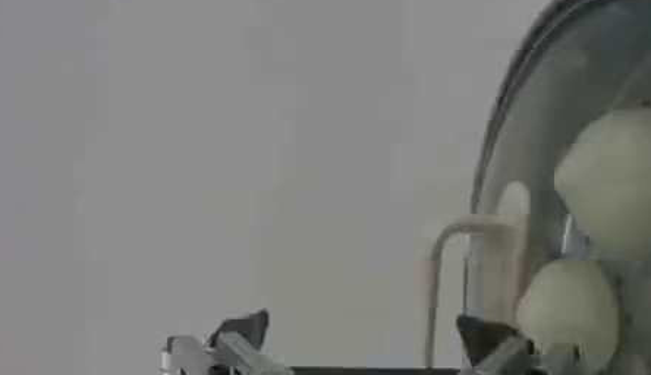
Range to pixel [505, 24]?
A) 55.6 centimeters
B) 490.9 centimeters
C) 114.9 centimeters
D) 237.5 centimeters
A
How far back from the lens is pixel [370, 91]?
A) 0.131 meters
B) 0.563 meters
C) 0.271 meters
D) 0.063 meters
B
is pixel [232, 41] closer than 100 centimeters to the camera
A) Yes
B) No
A
